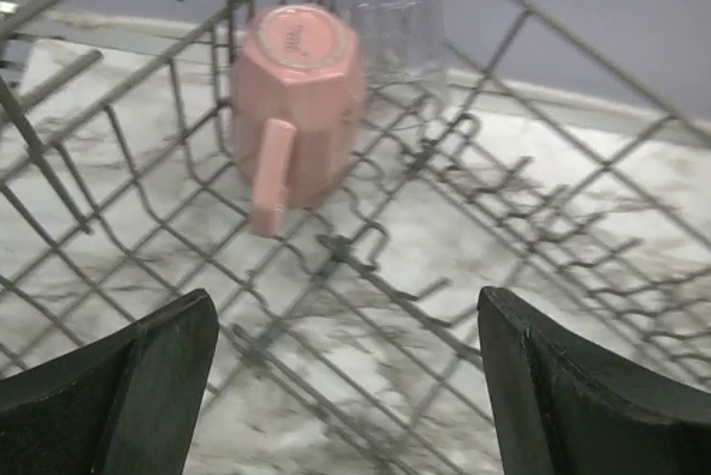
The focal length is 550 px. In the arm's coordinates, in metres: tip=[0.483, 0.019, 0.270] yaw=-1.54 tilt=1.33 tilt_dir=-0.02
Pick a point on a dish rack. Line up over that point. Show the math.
Dish rack: pixel (579, 216)
Where the gripper would land: (276, 417)
Gap right in the image ≈ 0.255 m
Gap up in the image ≈ 0.176 m
Image right, in the arm's axes = (cos(yaw), sin(yaw)) = (cos(-1.54), sin(-1.54)) = (0.031, -1.000)
Image up, in the arm's axes = (-sin(yaw), cos(yaw)) = (1.000, 0.031)
Move = gap right × image right + gap up × image up = 0.255 × (0.031, -1.000) + 0.176 × (1.000, 0.031) = (0.184, -0.250) m
Target = tip + move = (0.483, 0.019) + (0.184, -0.250) = (0.667, -0.231) m
Distance to move = √(0.184² + (-0.250)²) = 0.310 m
Lined up already (within 0.02 m)? 0.310 ≥ 0.02, so no
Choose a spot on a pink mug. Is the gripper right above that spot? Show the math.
Pink mug: pixel (297, 93)
Where the gripper would land: (276, 417)
Gap right in the image ≈ -0.011 m, after correcting for the viewing angle (in raw pixels, the point is right of the landing spot)
Gap up in the image ≈ 0.145 m
Image right, in the arm's axes = (cos(yaw), sin(yaw)) = (cos(-1.54), sin(-1.54)) = (0.031, -1.000)
Image up, in the arm's axes = (-sin(yaw), cos(yaw)) = (1.000, 0.031)
Move = gap right × image right + gap up × image up = -0.011 × (0.031, -1.000) + 0.145 × (1.000, 0.031) = (0.145, 0.015) m
Target = tip + move = (0.483, 0.019) + (0.145, 0.015) = (0.628, 0.034) m
Distance to move = √(0.145² + 0.015²) = 0.146 m
Lined up (within 0.02 m)? 0.146 ≥ 0.02, so no
